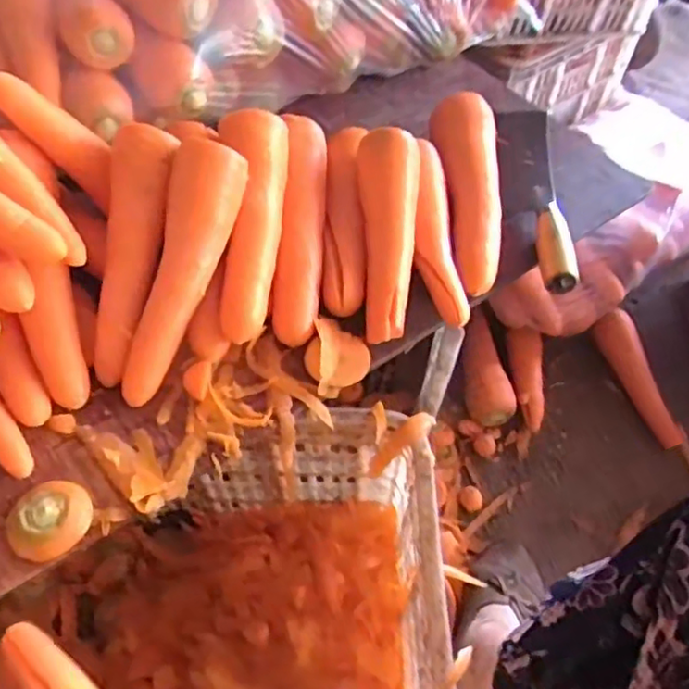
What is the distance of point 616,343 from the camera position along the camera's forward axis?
944 millimetres

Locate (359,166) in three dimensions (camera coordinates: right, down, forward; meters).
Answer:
(0.013, -0.157, 0.574)

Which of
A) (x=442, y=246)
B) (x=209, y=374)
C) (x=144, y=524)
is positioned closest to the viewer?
(x=209, y=374)

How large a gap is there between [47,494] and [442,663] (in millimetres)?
302

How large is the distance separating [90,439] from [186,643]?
0.301 m

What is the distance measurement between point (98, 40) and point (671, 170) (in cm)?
80.9

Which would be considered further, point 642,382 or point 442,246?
point 642,382

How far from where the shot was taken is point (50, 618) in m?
0.720

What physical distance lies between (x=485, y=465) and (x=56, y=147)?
24.66 inches

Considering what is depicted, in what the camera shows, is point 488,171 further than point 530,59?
No

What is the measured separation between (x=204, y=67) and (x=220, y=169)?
0.445 ft

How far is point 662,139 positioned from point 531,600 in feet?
2.267

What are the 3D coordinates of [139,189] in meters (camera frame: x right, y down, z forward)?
(-0.158, -0.120, 0.502)

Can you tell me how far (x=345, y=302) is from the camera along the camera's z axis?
1.777 feet

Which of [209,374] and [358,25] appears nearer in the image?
[209,374]

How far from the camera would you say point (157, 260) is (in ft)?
1.661

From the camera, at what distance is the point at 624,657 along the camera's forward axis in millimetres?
473

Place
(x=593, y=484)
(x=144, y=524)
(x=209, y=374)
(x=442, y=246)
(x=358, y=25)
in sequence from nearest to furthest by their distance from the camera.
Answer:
(x=209, y=374), (x=442, y=246), (x=358, y=25), (x=144, y=524), (x=593, y=484)

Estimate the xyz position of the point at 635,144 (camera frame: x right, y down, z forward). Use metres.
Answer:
(0.451, -0.311, 1.007)

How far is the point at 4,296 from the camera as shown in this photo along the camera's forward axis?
454 mm

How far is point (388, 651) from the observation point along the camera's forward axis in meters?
0.618

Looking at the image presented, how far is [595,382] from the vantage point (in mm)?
949

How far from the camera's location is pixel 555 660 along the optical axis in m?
0.538
